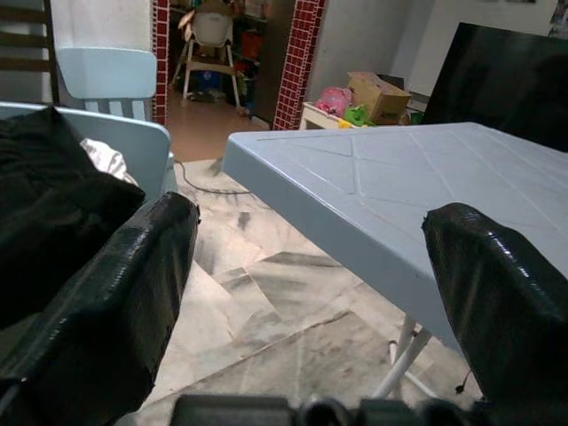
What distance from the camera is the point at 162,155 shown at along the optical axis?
2.356ft

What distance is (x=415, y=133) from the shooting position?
2.054 ft

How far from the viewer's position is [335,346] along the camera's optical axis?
1.101m

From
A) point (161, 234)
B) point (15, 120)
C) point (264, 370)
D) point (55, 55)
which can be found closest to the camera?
point (161, 234)

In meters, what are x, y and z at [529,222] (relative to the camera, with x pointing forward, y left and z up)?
(0.380, -0.258, -0.013)

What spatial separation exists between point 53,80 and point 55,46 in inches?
4.90

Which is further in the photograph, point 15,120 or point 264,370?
point 264,370

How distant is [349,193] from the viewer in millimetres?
343

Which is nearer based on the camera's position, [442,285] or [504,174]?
[442,285]

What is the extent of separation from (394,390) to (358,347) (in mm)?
154

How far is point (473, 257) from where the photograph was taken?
0.078 m

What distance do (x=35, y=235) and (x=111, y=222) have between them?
0.079 m

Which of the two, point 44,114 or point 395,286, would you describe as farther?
point 44,114

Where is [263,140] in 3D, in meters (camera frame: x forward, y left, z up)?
(0.412, 0.023, 0.079)

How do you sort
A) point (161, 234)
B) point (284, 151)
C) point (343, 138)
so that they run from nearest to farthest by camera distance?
point (161, 234) → point (284, 151) → point (343, 138)

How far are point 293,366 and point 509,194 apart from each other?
76.8 cm

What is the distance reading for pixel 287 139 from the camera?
43.4 cm

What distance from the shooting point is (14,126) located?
1.835 ft

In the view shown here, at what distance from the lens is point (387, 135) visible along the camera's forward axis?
0.571m

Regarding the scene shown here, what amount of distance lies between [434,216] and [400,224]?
0.723 ft

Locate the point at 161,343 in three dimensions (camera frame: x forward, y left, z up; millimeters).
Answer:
(77, 26, -28)

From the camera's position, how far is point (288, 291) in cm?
126.8

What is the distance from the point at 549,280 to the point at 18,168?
56.0 centimetres
